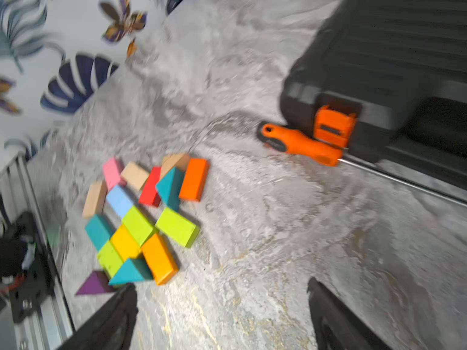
[request] Tell me how much farther the gripper must advance to line up with the orange-yellow block near <195, 178>.
[reply] 20.9 cm
[request] What lateral offset do the fingertips have to make up to be aligned with the orange-yellow block near <195, 178>?
[reply] 4.5 cm to the left
[request] Along the approach direction, how far is the orange block near <158, 257> past the fingertips?
[reply] 13.6 cm
[request] How far does the orange block near <158, 257> sit to either side of the jaws?
[reply] 8.8 cm to the left
